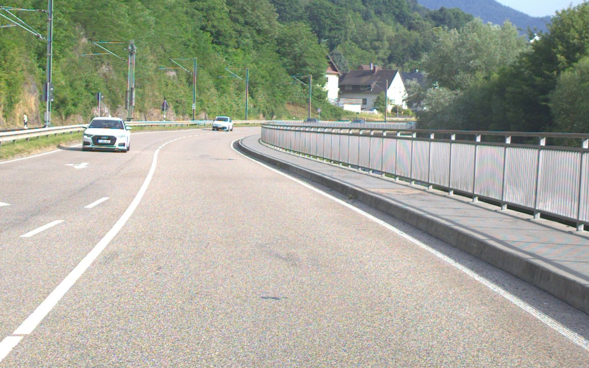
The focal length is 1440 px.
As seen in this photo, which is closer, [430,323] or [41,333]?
[41,333]

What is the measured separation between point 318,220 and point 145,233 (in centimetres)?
336

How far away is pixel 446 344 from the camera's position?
30.6ft

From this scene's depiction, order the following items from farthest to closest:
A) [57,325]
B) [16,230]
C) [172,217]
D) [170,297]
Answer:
[172,217] > [16,230] > [170,297] > [57,325]

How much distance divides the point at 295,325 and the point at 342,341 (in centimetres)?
68

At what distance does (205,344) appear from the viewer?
919 cm

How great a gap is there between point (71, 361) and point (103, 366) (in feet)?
0.64

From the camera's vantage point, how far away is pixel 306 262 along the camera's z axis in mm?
14211

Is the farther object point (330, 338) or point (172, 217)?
point (172, 217)

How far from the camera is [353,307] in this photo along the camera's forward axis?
36.6ft

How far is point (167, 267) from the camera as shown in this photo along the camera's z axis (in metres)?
13.6

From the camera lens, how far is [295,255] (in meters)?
15.0

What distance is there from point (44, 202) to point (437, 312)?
1240cm

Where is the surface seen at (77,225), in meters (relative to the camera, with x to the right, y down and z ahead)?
(-2.74, 0.52, 18.06)

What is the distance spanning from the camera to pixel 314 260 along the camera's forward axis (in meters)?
14.5

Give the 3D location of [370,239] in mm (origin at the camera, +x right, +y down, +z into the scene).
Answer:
(899, 651, 16989)

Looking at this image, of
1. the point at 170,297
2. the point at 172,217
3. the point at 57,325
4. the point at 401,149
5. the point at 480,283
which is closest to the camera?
the point at 57,325

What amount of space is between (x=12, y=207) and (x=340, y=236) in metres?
6.09

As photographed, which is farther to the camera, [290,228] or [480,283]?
[290,228]

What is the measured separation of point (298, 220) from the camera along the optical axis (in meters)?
19.6

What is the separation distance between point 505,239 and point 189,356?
7.13 metres

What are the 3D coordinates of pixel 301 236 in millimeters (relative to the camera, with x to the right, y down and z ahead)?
(82, 622, 17163)

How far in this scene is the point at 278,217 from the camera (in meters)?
20.0
